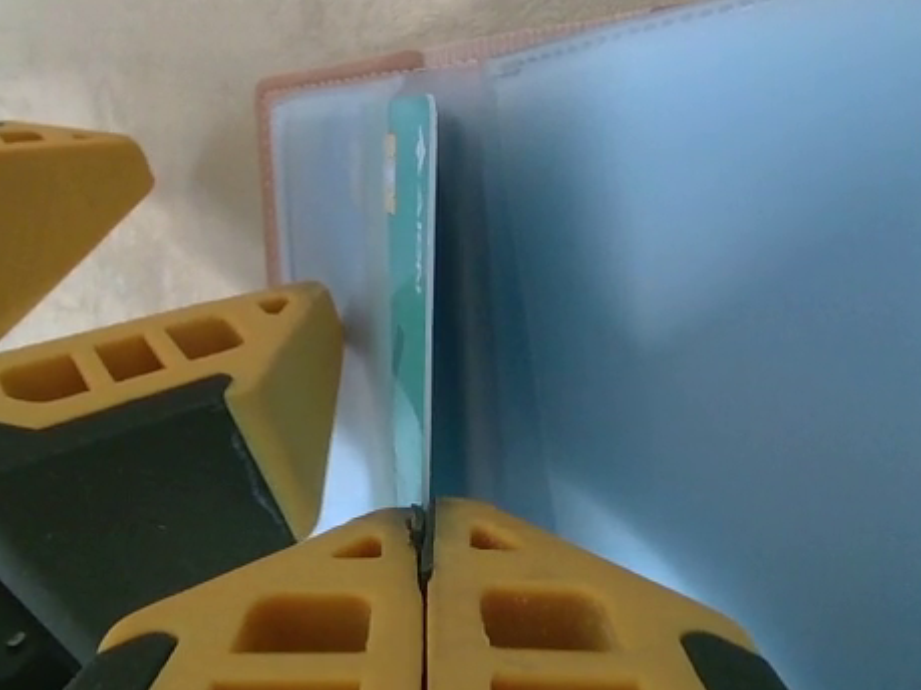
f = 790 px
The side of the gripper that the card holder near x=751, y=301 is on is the right.
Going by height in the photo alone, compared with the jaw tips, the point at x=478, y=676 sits lower.
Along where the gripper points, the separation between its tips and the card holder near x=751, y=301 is 6 millimeters.
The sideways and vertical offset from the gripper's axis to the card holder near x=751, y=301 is 35 millimeters to the right and 30 millimeters up.
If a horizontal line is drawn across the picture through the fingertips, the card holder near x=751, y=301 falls above it.
